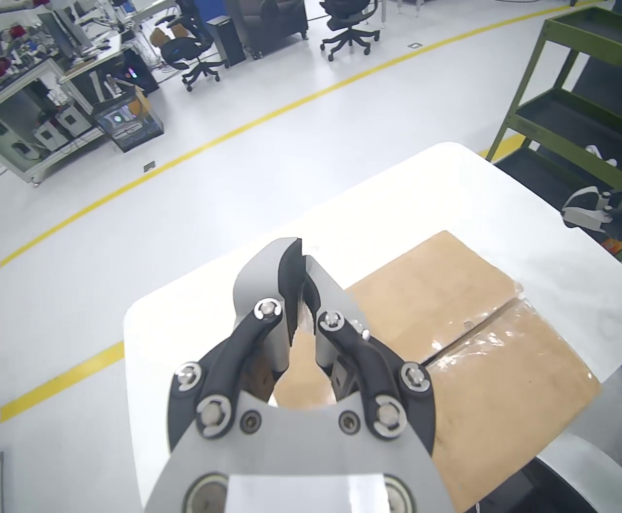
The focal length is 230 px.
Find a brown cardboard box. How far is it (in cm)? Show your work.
Location: (508, 384)
Edge pixels: (406, 253), (534, 456)
Span in the image = √((534 − 406)² + (456 − 253)²) = 240 px
Actual span ≈ 24.5 cm
Depth = focal length × actual span / span in the image = 230 × 24.5 / 240 = 23.5 cm
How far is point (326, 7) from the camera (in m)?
2.144
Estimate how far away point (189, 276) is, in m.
0.575
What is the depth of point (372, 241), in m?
0.526
